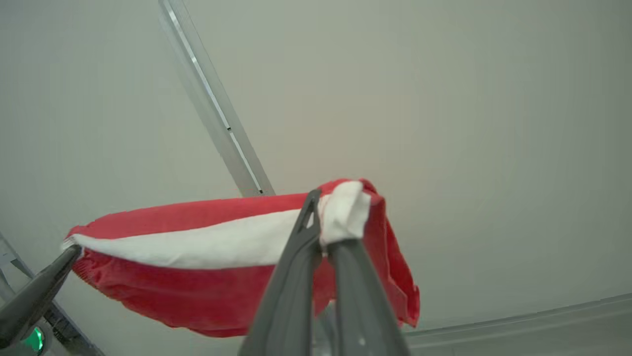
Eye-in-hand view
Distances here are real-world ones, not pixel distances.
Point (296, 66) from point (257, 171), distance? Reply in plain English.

I get 24.0 cm.

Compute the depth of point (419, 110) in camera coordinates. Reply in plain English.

45.9 cm from the camera.

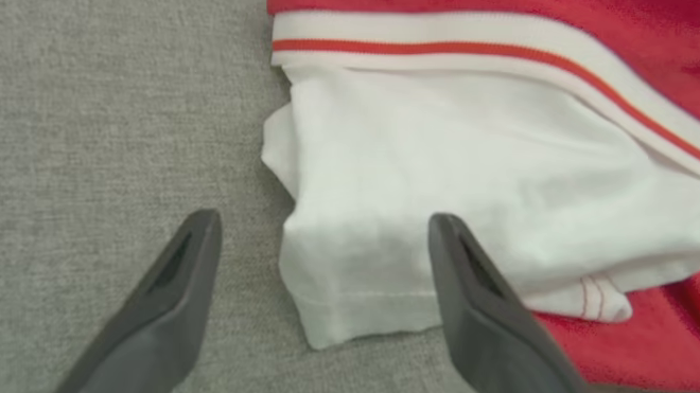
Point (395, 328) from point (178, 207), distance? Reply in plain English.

I get 6.4 cm.

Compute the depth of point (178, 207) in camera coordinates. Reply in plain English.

12.9 cm from the camera.

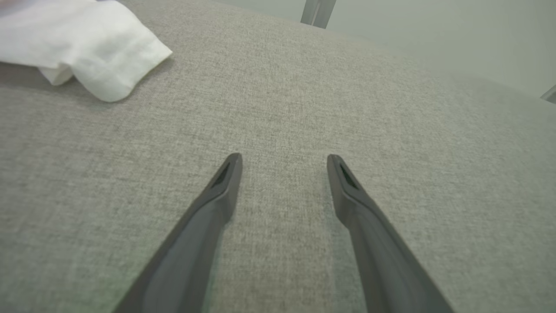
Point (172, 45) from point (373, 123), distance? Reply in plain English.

I get 15.8 cm.

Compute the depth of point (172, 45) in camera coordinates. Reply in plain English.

15.7 cm from the camera.

